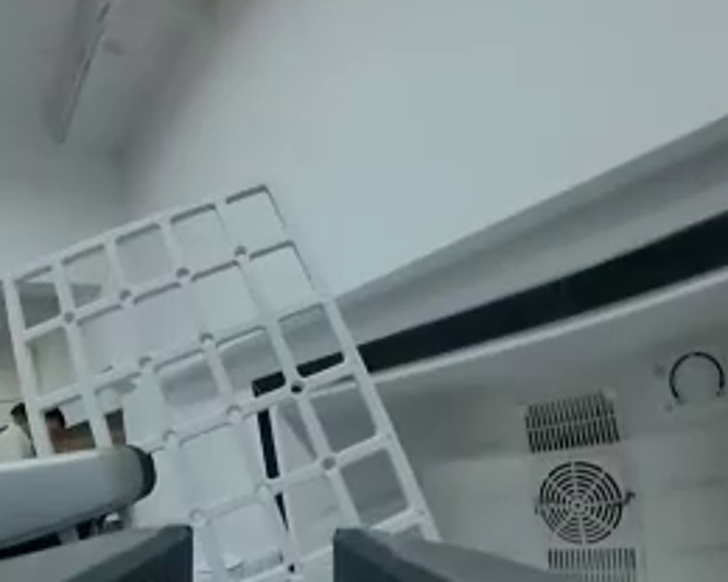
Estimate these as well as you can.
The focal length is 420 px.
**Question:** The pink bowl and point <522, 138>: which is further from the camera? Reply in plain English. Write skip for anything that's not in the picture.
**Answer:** skip

**Question:** Who's farther from the camera here, point <116, 23> or point <603, 60>? Reply in plain English.
**Answer:** Probably point <116, 23>.

**Question:** Can the camera see the round fan grille right now?
**Answer:** Yes

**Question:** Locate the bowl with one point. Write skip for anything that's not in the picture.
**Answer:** skip

